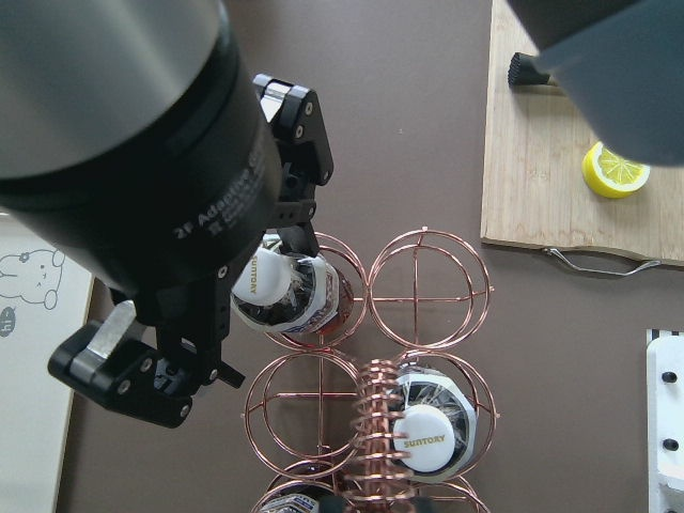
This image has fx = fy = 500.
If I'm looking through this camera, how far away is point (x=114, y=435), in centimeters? I'd estimate 45.1 centimeters.
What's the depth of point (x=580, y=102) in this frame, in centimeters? 11.7 centimeters from the camera.
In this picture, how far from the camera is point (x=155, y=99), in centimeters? Maybe 10.6 centimeters.
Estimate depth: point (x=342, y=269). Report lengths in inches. Maybe 19.3 inches.
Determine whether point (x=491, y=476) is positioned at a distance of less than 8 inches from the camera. No
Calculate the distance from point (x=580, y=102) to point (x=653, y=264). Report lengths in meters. Roughly 0.455 meters in a straight line.
